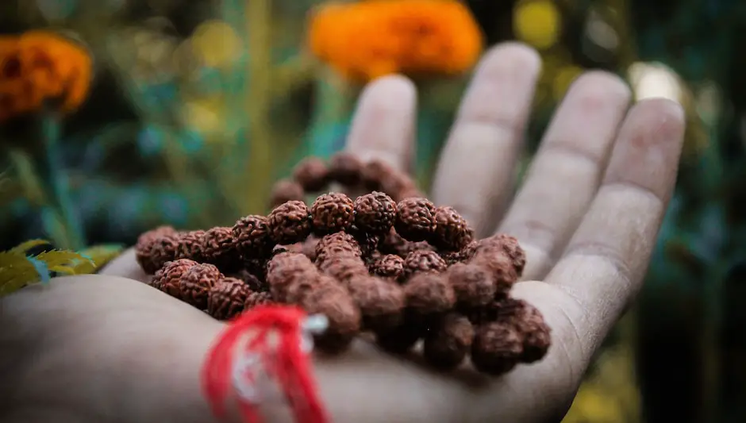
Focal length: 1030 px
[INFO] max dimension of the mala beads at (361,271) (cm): 9.2
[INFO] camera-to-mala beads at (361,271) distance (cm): 22.3
